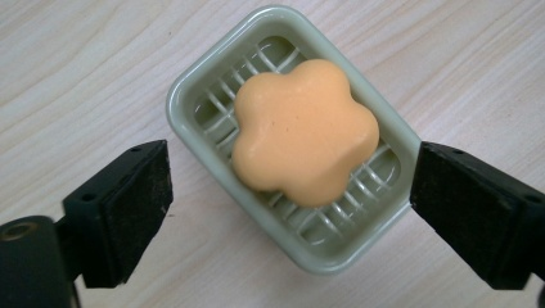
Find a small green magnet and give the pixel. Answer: Small green magnet not found
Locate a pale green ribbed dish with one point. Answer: 193,82
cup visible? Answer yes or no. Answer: No
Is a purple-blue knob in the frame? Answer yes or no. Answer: No
